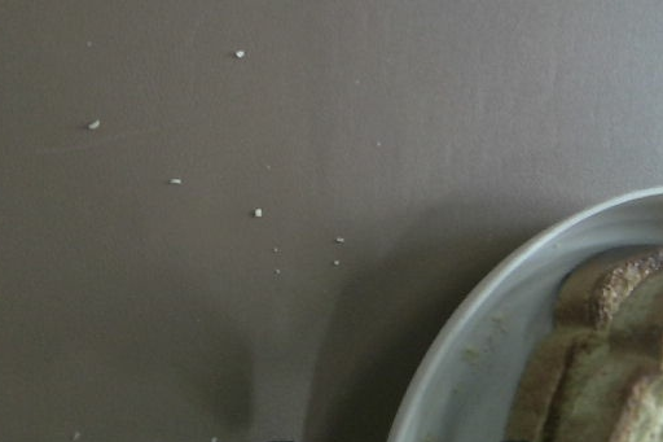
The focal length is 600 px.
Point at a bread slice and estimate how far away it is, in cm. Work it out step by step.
Pixel: (595, 290)
Opposite edges: (505, 430), (644, 248)
Span in pixels = sqrt((644 - 505)^2 + (430 - 248)^2) = 229 px
Actual span ≈ 7.1 cm
Distance from the camera = focal length * actual span / span in pixels = 600 * 7.1 / 229 = 18.6 cm
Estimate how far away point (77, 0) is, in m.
0.154
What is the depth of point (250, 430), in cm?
16.6
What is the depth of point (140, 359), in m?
0.157
